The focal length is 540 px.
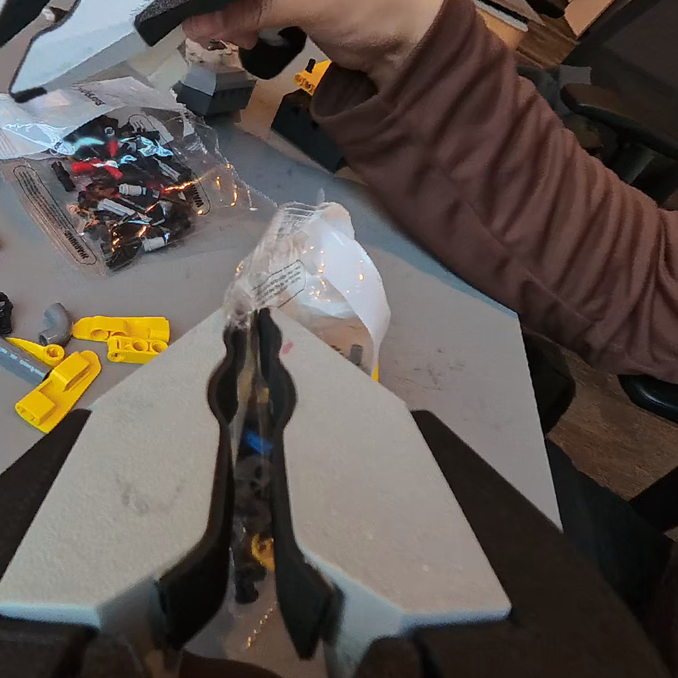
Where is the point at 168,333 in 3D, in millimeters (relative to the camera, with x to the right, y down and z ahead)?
(-72, -2, 216)

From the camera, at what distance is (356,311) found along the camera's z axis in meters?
0.16

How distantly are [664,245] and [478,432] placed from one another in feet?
0.59

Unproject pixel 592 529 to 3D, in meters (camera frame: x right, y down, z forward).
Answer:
(0.172, 0.135, 0.405)

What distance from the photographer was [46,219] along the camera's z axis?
0.23 meters

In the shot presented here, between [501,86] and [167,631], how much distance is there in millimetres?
311

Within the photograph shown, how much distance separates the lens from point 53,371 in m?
0.18

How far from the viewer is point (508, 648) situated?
0.206ft

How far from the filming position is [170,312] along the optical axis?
0.763 feet

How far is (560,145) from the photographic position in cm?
32.9

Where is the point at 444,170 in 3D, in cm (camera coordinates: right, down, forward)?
(5.6, -9.4, 32.0)

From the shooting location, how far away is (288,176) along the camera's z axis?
35.5cm

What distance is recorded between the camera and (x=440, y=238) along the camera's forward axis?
1.143 feet

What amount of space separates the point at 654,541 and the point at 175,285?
0.40 m

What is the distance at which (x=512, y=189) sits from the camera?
1.063 feet
